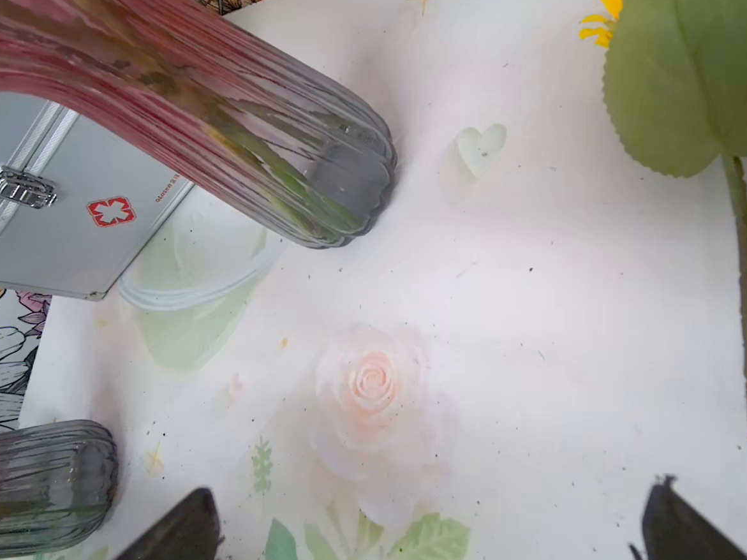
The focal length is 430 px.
I need to point straight at the vase seen at (x=198, y=113). How much left/right, how much up/down? Report lengths in m. Reply in plain English.
Answer: Getting the TCP in line with the vase seen at (x=198, y=113) takes 0.107 m left and 0.056 m up.
Depth reading at the vase seen at (x=198, y=113)? Report lengths in m. Reply in plain English.
Answer: The distance from the camera to the vase seen at (x=198, y=113) comes out to 0.197 m.
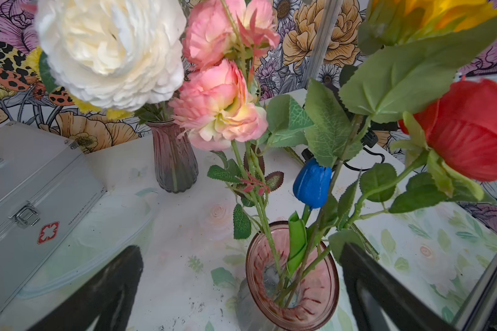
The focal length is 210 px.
Depth reading at the silver case seen at (x=18, y=186)? Report lengths in m. Reply in plain English.
Answer: The distance from the camera to the silver case seen at (x=18, y=186) comes out to 0.322 m.
